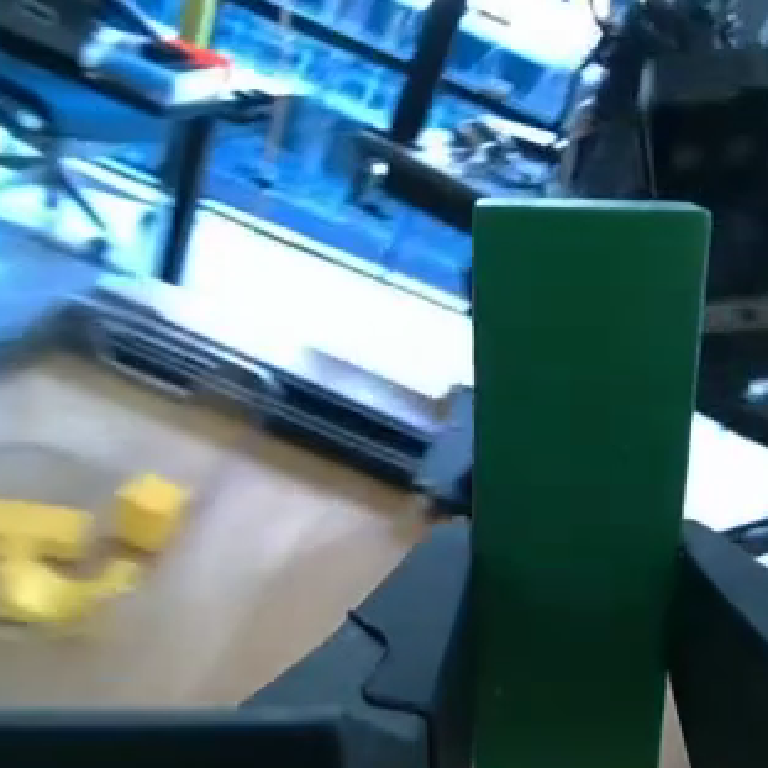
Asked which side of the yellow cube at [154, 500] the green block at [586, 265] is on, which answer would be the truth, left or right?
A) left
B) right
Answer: B) right
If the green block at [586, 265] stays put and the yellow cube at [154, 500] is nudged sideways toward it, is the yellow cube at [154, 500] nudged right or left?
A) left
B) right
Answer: B) right
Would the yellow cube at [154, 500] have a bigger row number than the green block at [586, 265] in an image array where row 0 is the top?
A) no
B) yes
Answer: B) yes
